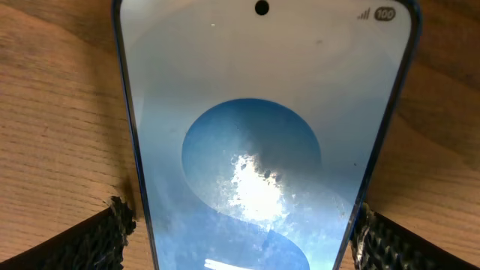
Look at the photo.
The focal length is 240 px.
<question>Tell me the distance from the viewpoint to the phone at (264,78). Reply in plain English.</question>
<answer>Close to 7.2 cm.</answer>
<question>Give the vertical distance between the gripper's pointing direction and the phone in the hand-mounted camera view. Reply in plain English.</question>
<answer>Around 5.6 cm up, I think.</answer>
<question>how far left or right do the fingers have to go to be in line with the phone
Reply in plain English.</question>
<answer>0.8 cm right, more or less.</answer>
